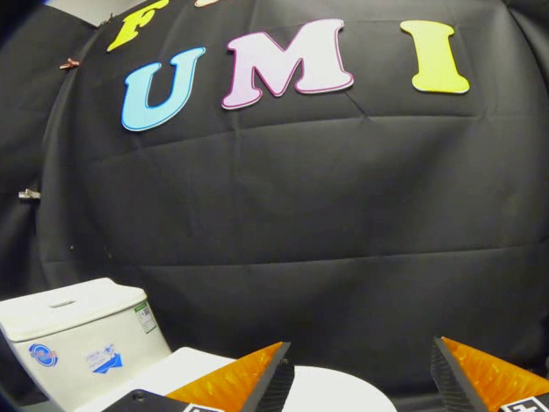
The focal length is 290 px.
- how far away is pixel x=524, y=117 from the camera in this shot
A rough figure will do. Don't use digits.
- twenty-one inches
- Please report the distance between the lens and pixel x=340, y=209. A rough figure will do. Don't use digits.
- twenty-six inches
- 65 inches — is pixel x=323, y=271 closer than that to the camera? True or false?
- true
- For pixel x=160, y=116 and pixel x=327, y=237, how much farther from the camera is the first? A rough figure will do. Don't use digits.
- seven inches
